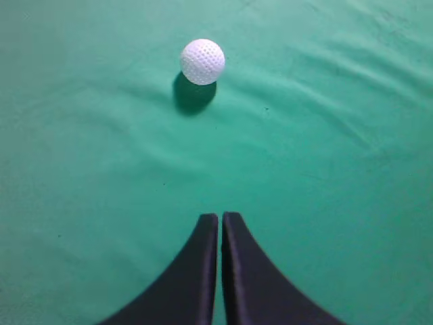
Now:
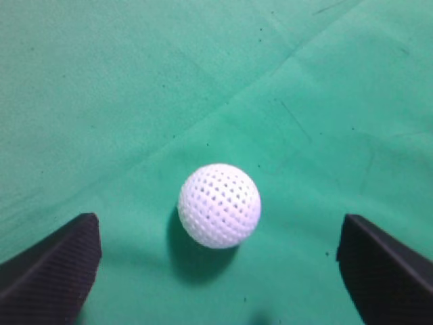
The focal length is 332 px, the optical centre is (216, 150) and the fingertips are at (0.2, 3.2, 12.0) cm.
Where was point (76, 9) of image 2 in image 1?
out of view
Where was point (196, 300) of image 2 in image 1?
[186, 124]
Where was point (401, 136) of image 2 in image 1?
[313, 50]
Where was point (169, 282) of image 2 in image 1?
[171, 112]
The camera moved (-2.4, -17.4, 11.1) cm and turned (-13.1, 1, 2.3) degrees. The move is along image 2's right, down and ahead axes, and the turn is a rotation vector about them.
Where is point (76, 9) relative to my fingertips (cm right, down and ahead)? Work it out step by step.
Same point in image 1: out of view, so can't triangulate
Depth ≈ 18.2 cm
Right of the camera = (x − centre x) × depth ÷ focal length = (76 − 216) × 18.2 ÷ 332 = -7.7 cm
Down from the camera = (y − centre y) × depth ÷ focal length = (9 − 150) × 18.2 ÷ 332 = -7.7 cm
Offset = (right, down, depth) − fingertips = (-7.7, -7.7, 18.2) − (0.2, 3.2, 12.0) = (-7.9, -10.9, 6.2) cm
Between the fingers? no
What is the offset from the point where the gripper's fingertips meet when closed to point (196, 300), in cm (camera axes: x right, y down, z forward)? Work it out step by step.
Same point in image 1: (186, 124)
Lens distortion: small
Corrected for the turn = (186, 124) rotated by (13.1, -1, -2.3) degrees = (176, 46)
Disparity in y = 46 − 300 = -254 px
Pixels from centre = 46 − 150 = -104 px
Depth = (focal length × move down − pixels from centre × move ahead) ÷ disparity = (332 × (-17.4) − (-104) × 11.1) ÷ (-254) = (-5776.8 − (-1154.4)) ÷ (-254) = -4622.4 ÷ (-254) = 18.2 cm
Right of the camera = (x − centre x) × depth ÷ focal length = (196 − 216) × 18.2 ÷ 332 = -1.1 cm
Down from the camera = (y − centre y) × depth ÷ focal length = (300 − 150) × 18.2 ÷ 332 = 8.2 cm
Offset = (right, down, depth) − fingertips = (-1.1, 8.2, 18.2) − (0.2, 3.2, 12.0) = (-1.3, 5.0, 6.2) cm
Between the fingers? no
